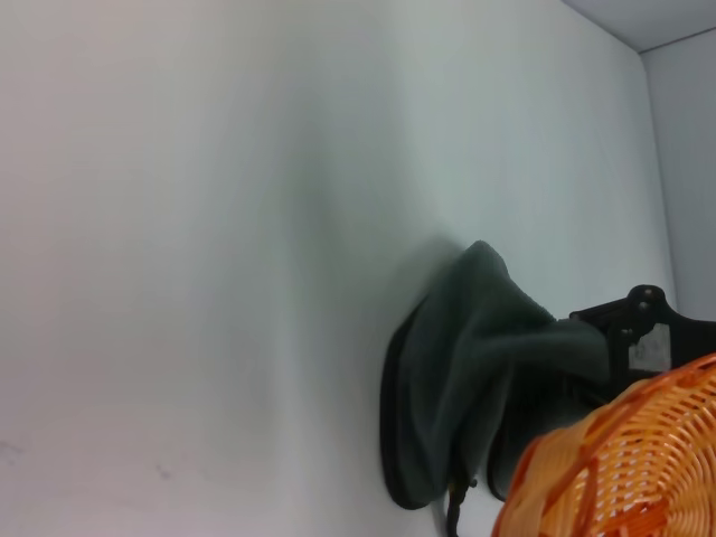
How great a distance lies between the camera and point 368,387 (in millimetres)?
352

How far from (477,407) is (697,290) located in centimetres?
49.6

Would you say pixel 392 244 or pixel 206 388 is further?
pixel 392 244

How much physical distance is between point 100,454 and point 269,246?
0.369 feet

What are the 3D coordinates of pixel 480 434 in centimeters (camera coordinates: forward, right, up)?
(39.0, 7.0, -9.0)

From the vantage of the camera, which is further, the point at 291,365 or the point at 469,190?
the point at 469,190

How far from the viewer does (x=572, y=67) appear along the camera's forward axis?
1.904 feet

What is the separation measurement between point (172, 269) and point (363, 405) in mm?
125

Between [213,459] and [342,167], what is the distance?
155mm

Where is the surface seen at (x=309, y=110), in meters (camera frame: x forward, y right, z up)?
(0.336, -0.023, 0.081)

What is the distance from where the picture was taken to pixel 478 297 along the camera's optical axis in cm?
40.1

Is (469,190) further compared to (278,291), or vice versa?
(469,190)

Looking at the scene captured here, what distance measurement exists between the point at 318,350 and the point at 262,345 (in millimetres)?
33

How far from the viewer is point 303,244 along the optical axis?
0.328m

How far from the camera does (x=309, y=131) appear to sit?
33.5cm

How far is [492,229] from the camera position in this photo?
458 millimetres

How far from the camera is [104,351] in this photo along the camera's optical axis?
261 mm

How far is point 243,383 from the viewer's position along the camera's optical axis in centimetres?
30.1

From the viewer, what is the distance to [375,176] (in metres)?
0.368

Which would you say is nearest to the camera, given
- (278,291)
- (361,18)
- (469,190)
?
(278,291)

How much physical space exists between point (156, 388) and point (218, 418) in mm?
32

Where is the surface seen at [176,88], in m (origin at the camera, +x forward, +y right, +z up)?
(0.285, -0.075, 0.078)

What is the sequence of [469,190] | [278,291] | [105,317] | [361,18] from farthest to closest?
[469,190]
[361,18]
[278,291]
[105,317]
